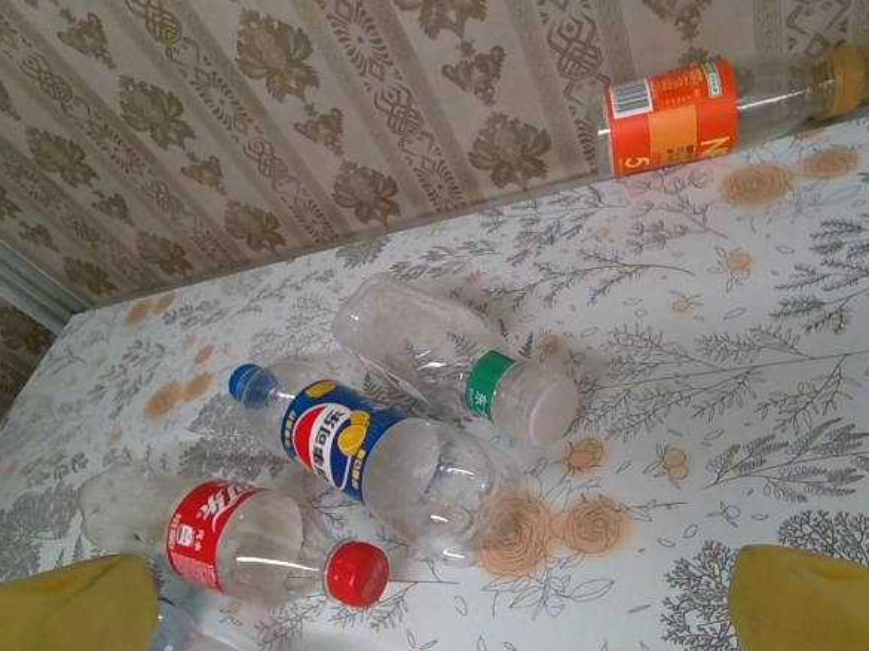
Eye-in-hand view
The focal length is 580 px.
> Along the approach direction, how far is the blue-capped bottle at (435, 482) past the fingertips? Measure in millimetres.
About 151 mm
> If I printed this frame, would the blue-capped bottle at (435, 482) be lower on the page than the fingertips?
No
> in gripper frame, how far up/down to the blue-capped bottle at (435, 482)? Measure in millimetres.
Down by 96 mm
